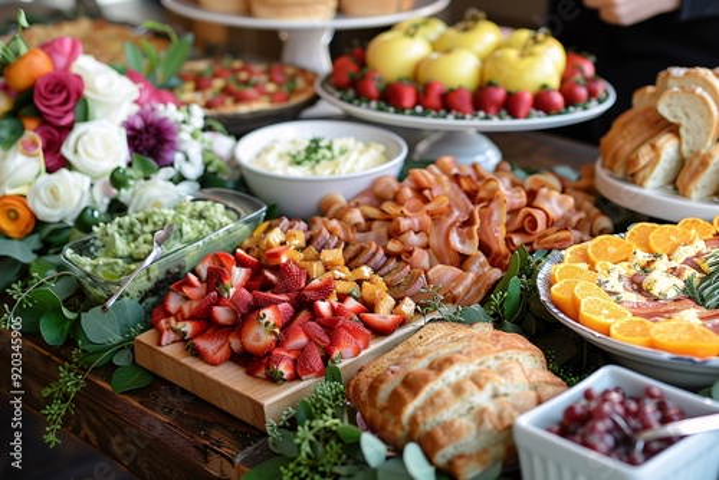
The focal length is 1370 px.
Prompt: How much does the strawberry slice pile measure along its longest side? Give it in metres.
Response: 0.24 metres.

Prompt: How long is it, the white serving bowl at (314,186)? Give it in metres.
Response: 0.21 metres.

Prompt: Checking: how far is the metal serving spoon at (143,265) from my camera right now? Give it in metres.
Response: 1.51 metres.

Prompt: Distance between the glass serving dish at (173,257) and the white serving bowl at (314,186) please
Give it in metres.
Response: 0.24 metres.

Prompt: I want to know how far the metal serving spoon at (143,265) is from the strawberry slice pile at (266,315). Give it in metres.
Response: 0.19 metres.

